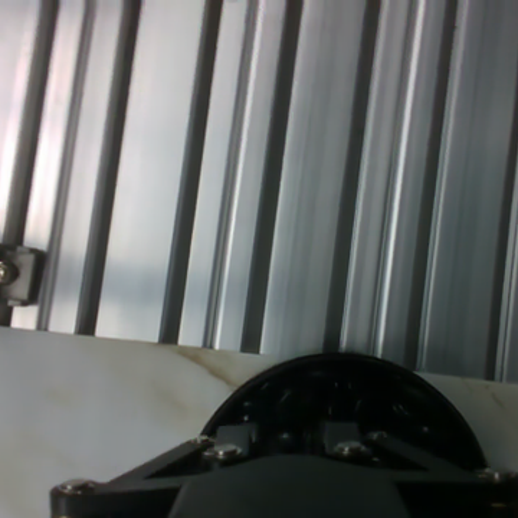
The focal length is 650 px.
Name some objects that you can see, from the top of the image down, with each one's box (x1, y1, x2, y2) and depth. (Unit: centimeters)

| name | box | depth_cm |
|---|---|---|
| grey metal bar | [75, 0, 141, 335] | 31.6 |
| grey metal bar | [158, 0, 223, 344] | 31.7 |
| grey metal bar | [240, 0, 304, 353] | 31.7 |
| grey metal bar | [338, 0, 413, 354] | 32.9 |
| grey metal bar | [210, 0, 289, 351] | 32.4 |

